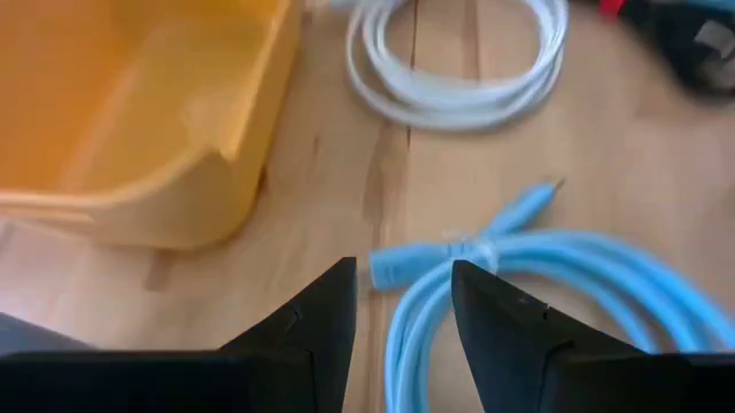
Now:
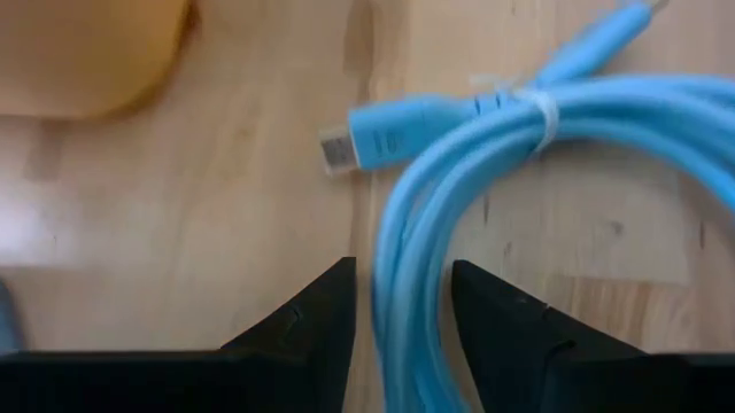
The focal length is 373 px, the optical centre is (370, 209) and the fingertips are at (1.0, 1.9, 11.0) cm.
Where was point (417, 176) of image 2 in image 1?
[412, 300]
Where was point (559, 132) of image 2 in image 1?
[499, 270]
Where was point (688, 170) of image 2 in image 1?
[589, 296]
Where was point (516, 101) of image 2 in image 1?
[472, 249]
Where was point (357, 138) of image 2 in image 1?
[375, 272]
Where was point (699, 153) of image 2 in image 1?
[597, 285]
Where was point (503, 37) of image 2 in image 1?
[466, 203]
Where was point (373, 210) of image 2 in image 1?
[384, 319]
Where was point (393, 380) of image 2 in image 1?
out of view
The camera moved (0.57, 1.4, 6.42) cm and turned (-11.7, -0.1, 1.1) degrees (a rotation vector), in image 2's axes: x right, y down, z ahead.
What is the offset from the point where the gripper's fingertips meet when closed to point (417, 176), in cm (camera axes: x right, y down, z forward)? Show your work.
Match in image 1: (412, 300)
Lens distortion: small
Without the rotation = (412, 300) rotated by (11.7, 0.1, -1.1) degrees = (412, 221)
Disparity in y = 221 - 176 = 45 px
Pixels from centre = 221 - 209 = 12 px
Depth = (focal length * move down - pixels from centre * move ahead) / disparity = (373 * 1.4 - 12 * 6.42) / 45 = (522.2 - 77.04) / 45 = 445.16 / 45 = 9.9 cm
Right of the camera = (x - centre x) * depth / focal length = (417 - 370) * 9.9 / 373 = 1.2 cm
Down from the camera = (y - centre y) * depth / focal length = (176 - 209) * 9.9 / 373 = -0.9 cm
Offset = (right, down, depth) - fingertips = (1.2, -0.9, 9.9) - (1.0, 1.9, 11.0) = (0.2, -2.8, -1.1) cm
Between the fingers? no
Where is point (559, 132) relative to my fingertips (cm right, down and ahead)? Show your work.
Match in image 1: (499, 270)
Lens distortion: small
Without the rotation = (499, 270) rotated by (11.7, 0.1, -1.1) degrees = (499, 191)
Disparity in x = 499 - 559 = -60 px
Pixels from centre = 499 - 370 = 129 px
Depth = (focal length * move right - pixels from centre * move ahead) / disparity = (373 * 0.57 - 129 * 6.42) / (-60) = (212.61 - 828.18) / (-60) = -615.57 / (-60) = 10.3 cm
Right of the camera = (x - centre x) * depth / focal length = (559 - 370) * 10.3 / 373 = 5.2 cm
Down from the camera = (y - centre y) * depth / focal length = (132 - 209) * 10.3 / 373 = -2.1 cm
Offset = (right, down, depth) - fingertips = (5.2, -2.1, 10.3) - (1.0, 1.9, 11.0) = (4.2, -4.0, -0.7) cm
Between the fingers? no
